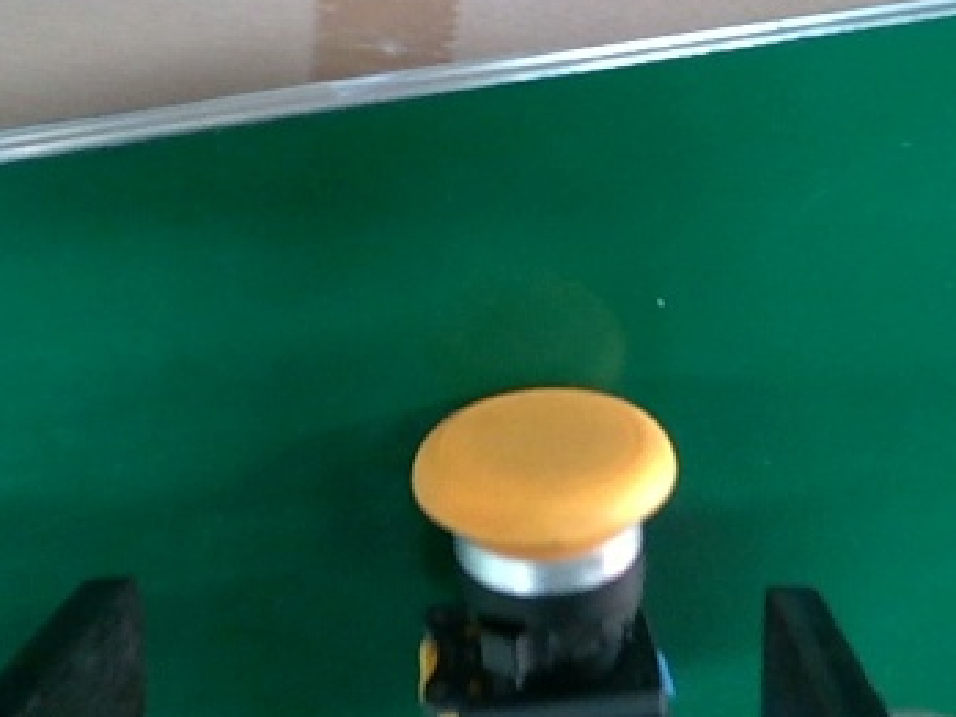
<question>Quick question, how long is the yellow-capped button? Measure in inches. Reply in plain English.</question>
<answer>I'd say 1.5 inches.</answer>
